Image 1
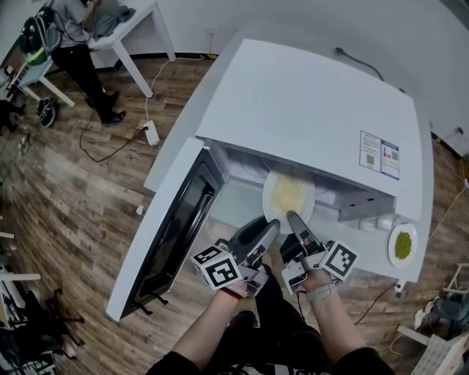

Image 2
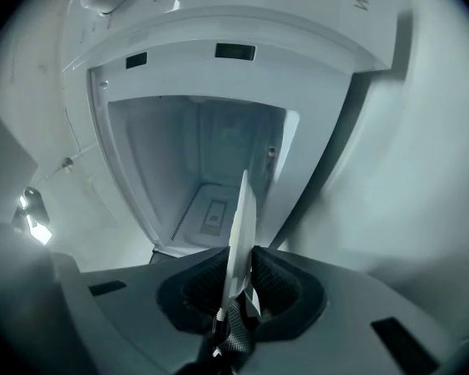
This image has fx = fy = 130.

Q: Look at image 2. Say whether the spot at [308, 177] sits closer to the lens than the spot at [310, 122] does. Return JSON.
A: {"estimate": false}
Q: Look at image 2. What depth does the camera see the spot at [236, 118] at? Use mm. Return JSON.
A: {"estimate_mm": 307}
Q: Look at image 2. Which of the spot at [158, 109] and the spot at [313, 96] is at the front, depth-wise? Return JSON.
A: {"estimate": "spot at [313, 96]"}
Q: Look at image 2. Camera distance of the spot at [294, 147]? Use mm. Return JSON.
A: {"estimate_mm": 93}
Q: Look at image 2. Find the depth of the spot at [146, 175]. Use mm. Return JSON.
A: {"estimate_mm": 175}
